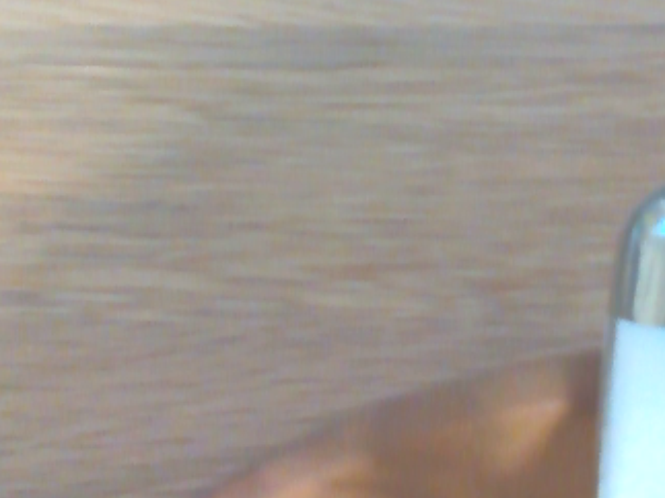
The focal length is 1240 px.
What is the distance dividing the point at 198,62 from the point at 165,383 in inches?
1.99

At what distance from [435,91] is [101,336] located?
6.3 cm

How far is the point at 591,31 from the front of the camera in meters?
0.193

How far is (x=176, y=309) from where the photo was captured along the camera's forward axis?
0.189 metres

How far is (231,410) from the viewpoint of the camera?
0.185 meters

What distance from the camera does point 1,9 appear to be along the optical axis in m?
0.201

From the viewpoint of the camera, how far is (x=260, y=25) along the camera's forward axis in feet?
0.648

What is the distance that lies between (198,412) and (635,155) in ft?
0.248

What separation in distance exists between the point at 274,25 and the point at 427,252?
4.4 centimetres

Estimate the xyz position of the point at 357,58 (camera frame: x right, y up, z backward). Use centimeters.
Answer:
(0.4, 3.0, -19.5)

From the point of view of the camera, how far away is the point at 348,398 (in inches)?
7.26

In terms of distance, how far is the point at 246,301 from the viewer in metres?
0.188

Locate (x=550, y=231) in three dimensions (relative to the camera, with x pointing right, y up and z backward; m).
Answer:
(0.033, 0.003, -0.187)

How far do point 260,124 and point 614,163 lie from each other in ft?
0.180

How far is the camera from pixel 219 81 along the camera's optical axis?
0.643 ft

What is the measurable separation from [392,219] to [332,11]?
0.036 m

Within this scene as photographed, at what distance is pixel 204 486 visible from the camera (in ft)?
0.603

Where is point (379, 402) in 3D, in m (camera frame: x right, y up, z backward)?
(0.007, -0.022, -0.184)
